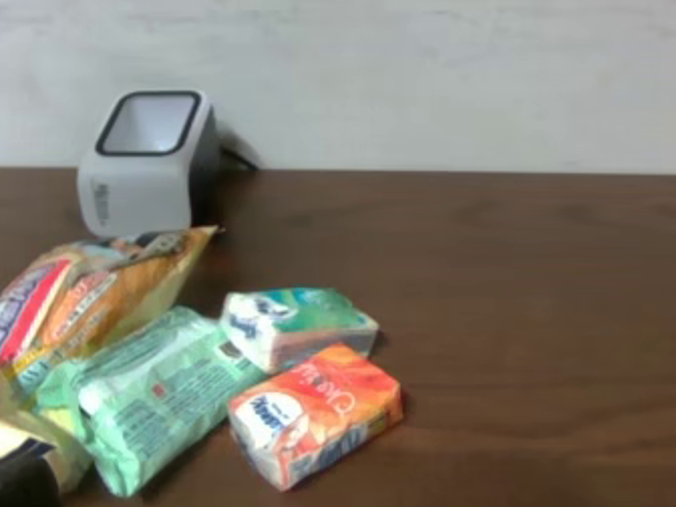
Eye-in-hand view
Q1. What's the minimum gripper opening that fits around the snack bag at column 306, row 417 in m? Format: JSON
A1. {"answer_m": 0.048}

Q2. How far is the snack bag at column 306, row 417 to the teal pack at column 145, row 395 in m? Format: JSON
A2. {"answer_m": 0.077}

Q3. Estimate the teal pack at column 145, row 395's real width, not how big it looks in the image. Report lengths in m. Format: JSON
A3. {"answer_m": 0.088}

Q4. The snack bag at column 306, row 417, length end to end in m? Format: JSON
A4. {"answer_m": 0.076}

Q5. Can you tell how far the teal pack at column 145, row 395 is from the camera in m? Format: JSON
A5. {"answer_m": 0.304}

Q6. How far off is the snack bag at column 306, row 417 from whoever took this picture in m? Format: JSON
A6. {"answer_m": 0.296}

